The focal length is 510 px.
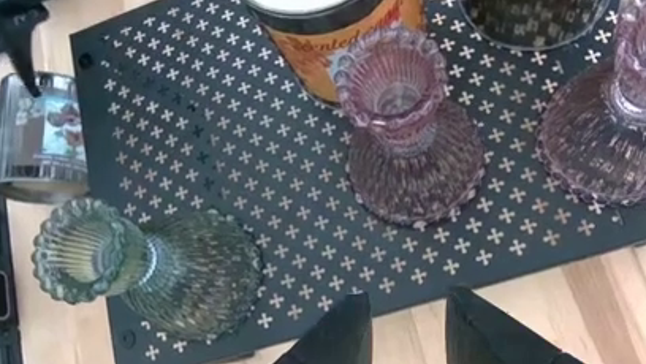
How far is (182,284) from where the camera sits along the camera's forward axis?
0.768 feet

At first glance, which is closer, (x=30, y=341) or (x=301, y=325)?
(x=301, y=325)

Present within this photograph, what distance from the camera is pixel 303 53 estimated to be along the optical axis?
220mm

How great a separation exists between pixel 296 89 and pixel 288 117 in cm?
1.7

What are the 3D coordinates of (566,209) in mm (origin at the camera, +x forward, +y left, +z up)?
(232, -114, -13)

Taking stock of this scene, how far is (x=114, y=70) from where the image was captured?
0.323 meters

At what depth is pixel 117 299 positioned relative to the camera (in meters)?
0.282

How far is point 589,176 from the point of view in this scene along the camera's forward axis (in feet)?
0.721

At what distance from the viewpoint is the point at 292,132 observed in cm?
28.2

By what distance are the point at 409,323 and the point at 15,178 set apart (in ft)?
1.028

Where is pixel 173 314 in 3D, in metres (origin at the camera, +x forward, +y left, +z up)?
(0.246, 0.071, -0.064)

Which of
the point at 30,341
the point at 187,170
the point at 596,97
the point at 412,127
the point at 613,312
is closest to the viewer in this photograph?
the point at 412,127

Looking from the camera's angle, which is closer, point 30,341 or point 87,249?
point 87,249

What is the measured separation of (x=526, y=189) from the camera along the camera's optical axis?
0.239 metres

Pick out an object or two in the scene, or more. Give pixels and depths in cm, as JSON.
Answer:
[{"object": "black tray", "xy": [179, 78], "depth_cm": 30.9}]

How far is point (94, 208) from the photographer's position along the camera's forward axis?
192mm

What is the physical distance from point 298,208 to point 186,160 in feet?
0.239

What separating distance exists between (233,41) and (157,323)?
0.533 feet
